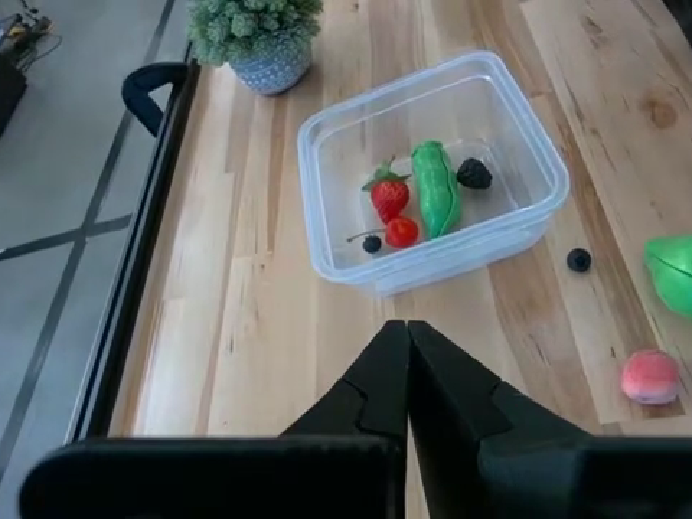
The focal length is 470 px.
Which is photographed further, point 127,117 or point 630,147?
point 127,117

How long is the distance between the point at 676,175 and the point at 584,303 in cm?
11.7

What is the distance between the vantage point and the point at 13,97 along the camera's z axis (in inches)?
129.83

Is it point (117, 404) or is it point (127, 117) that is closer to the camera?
point (117, 404)

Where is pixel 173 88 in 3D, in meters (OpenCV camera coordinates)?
(-0.220, -0.219, 0.612)

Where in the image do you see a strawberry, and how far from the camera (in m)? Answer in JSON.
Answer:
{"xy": [389, 191], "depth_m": 0.367}

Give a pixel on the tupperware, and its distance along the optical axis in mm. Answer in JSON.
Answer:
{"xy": [433, 166], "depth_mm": 361}

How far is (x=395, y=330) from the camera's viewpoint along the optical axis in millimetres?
99

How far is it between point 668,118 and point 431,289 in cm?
21.8

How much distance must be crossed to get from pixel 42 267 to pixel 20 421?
29.90 inches

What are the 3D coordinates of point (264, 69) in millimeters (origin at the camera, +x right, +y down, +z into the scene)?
(-85, -200, 498)

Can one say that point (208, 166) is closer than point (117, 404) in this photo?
No

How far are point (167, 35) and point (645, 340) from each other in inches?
137.36

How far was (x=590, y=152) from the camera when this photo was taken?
34.4cm

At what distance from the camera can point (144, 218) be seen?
1.606ft

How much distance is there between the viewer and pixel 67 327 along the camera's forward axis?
6.308ft

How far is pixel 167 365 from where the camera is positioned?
0.39 metres

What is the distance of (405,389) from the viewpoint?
7.1 centimetres

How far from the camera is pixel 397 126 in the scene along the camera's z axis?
395 mm
